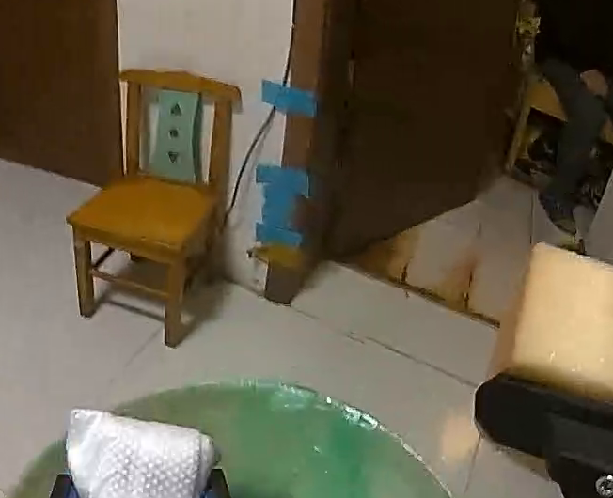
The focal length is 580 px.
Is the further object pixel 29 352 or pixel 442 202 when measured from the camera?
pixel 442 202

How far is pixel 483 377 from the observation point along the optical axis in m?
1.323

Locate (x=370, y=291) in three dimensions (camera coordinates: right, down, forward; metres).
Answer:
(0.169, 0.107, 1.502)

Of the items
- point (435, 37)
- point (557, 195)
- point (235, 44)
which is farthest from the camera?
point (557, 195)

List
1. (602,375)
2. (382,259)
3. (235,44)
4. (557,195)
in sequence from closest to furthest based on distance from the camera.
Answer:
1. (602,375)
2. (235,44)
3. (382,259)
4. (557,195)

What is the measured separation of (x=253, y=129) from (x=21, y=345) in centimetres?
69.6

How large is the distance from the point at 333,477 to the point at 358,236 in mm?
1312

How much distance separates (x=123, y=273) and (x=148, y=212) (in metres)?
0.234

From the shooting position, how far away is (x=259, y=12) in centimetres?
106.8

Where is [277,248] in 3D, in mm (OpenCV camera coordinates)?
(-65, -1, 1319)

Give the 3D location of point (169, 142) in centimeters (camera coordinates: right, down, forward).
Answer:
(-29.0, -23.8, 123.4)

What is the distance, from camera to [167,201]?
3.943 feet

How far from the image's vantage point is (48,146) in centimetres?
169.5

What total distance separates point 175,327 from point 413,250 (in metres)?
0.801

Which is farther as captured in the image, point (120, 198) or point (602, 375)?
point (120, 198)

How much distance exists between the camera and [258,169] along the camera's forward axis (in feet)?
4.041

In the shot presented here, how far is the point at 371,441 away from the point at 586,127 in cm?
204.4

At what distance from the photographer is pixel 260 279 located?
1384 millimetres

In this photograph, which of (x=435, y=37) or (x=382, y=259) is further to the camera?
(x=382, y=259)

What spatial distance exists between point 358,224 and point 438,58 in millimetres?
503

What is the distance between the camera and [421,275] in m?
1.609

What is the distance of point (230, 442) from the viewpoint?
293mm

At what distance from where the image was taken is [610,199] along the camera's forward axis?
5.476ft
